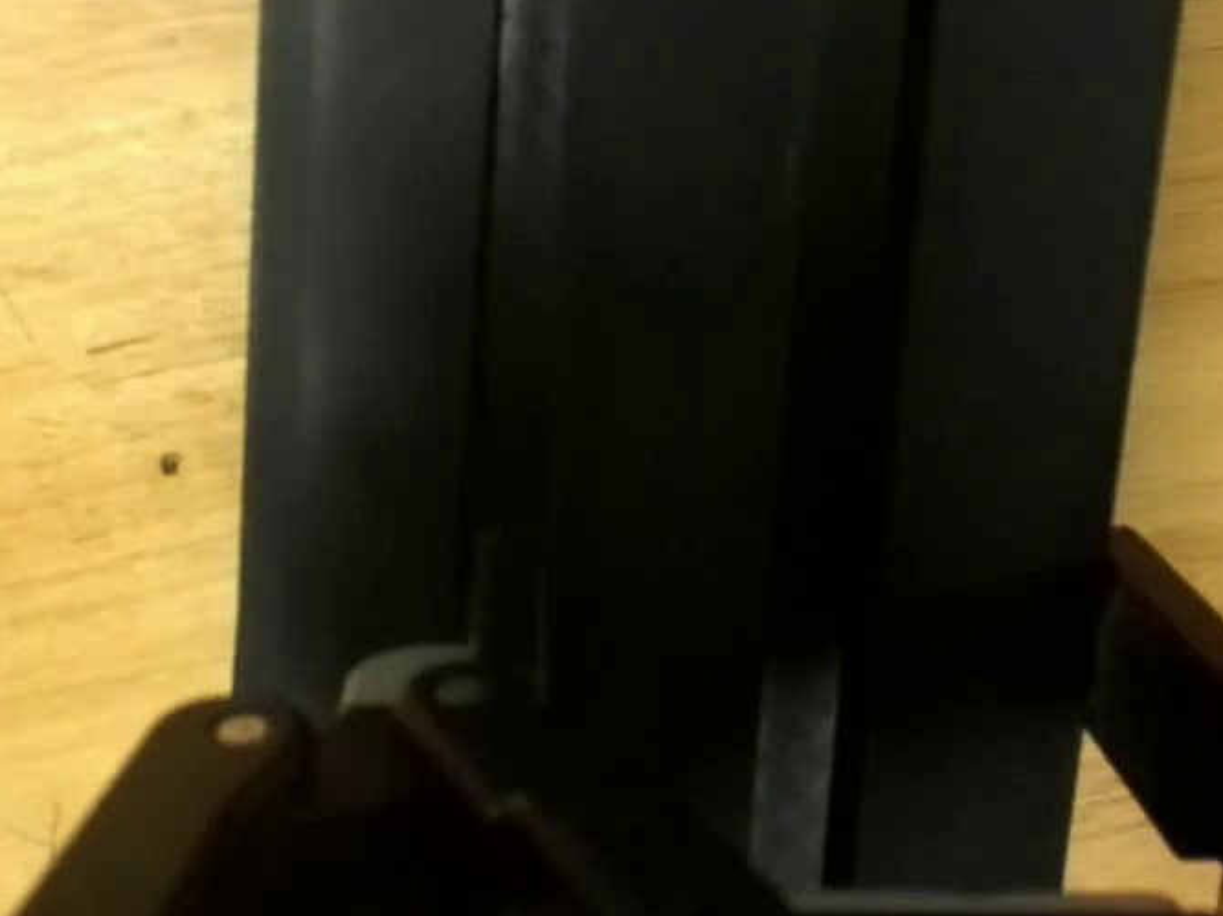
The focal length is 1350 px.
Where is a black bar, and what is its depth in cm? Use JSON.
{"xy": [1042, 44], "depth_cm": 14.0}
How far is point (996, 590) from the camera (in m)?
0.151
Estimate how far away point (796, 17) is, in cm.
13.4
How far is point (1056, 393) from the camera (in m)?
0.147
